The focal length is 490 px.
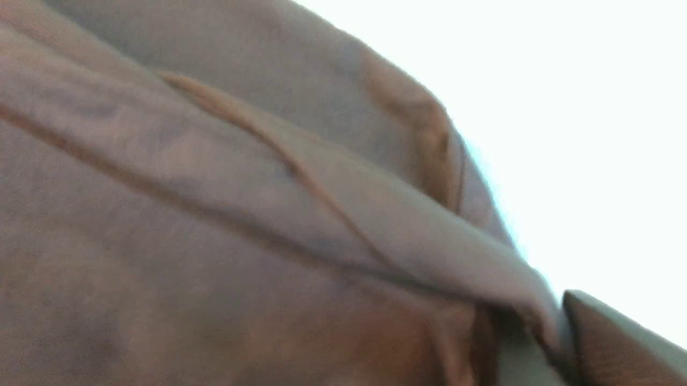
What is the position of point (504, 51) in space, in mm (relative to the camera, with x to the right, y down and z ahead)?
(63, -63, 204)

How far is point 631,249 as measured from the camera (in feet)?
0.661

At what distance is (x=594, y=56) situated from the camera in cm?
21.3

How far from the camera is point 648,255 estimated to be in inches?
7.98

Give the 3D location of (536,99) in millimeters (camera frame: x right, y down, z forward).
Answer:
(76, -43, 203)

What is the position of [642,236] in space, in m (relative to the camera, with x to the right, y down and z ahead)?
(0.120, 0.015, 0.204)

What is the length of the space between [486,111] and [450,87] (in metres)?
0.018

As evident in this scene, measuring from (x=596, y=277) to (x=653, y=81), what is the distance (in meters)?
0.094

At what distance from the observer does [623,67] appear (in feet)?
0.707

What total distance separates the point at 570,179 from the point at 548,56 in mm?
54

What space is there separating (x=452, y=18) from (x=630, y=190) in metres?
0.104

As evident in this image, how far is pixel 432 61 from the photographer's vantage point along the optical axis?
0.196m

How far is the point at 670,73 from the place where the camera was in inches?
8.69

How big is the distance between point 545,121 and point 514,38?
38 mm

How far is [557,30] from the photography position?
0.693ft

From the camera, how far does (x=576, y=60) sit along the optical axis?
0.691ft

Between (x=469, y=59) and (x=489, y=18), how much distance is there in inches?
0.85

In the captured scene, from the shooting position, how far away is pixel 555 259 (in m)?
0.194
